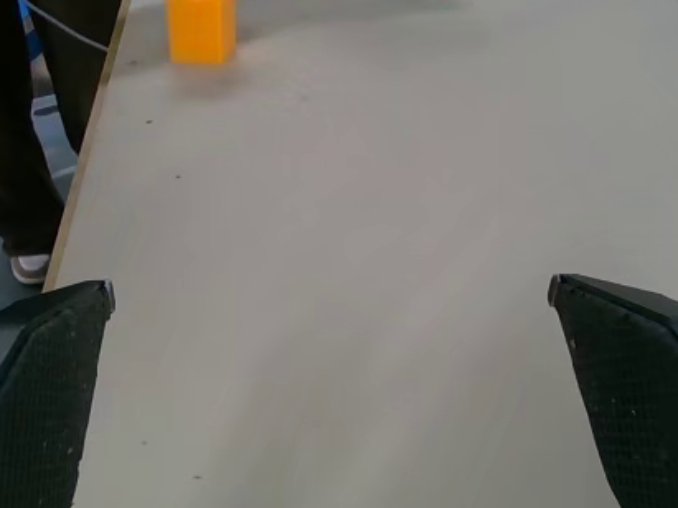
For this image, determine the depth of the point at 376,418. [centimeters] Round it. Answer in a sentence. Its depth is about 19 cm.
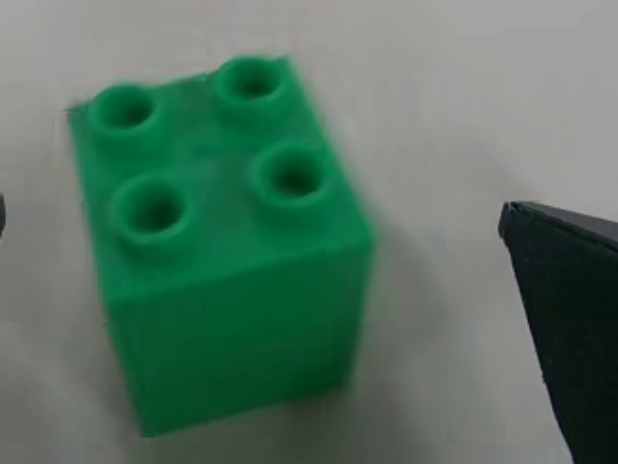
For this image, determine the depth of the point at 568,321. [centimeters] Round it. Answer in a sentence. Its depth is about 9 cm.
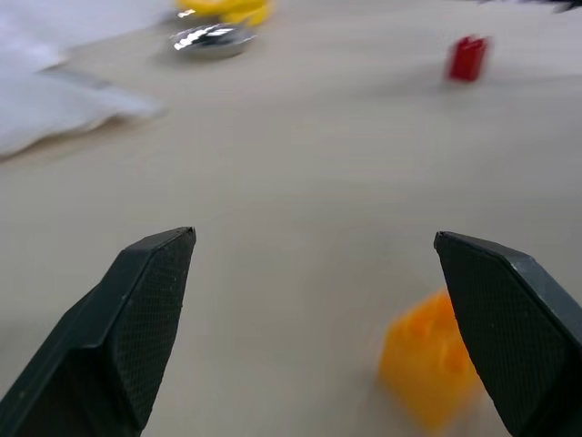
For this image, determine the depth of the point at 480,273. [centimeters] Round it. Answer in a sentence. Its depth is about 8 cm.
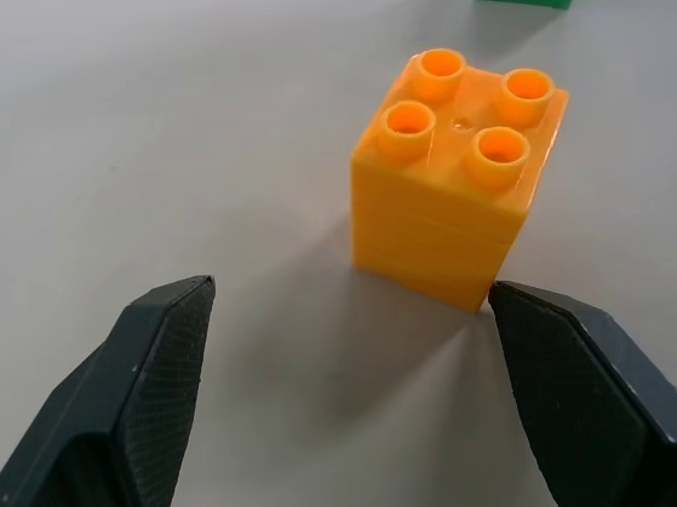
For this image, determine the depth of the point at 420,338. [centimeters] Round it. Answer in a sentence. Its depth is about 11 cm.
